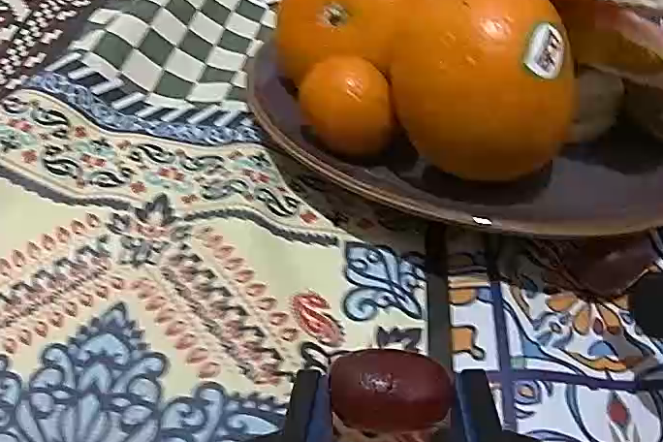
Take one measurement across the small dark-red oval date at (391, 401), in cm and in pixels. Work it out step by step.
Actual span ≈ 1.7 cm
Opposite edges: (391, 349), (391, 432)
Apparent span = 432 - 349 = 83 px
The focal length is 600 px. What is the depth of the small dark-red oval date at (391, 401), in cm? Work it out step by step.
Distance = focal length · actual span / apparent span = 600 · 1.7 / 83 = 12.3 cm
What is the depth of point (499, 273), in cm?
18.0
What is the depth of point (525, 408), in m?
0.15
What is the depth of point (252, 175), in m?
0.19
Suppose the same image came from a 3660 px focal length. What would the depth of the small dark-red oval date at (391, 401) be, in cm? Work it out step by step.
Distance = focal length · actual span / apparent span = 3660 · 1.7 / 83 = 75.0 cm
